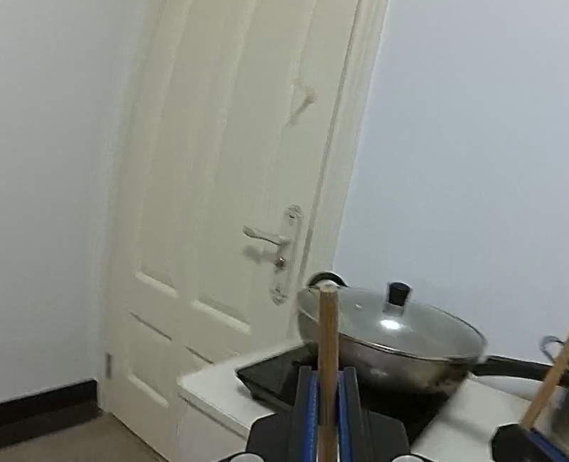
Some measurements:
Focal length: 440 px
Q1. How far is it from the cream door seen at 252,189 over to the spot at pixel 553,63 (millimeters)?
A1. My estimate is 813 mm.

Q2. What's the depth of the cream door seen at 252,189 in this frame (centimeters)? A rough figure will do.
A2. I'd say 119 cm.

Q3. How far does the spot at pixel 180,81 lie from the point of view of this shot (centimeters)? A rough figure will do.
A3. I'd estimate 139 cm.

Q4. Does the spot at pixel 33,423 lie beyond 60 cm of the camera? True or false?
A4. True.

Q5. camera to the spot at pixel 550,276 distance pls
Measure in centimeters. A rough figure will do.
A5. I'd estimate 75 cm.

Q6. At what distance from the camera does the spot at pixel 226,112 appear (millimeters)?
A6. 1259 mm or so.

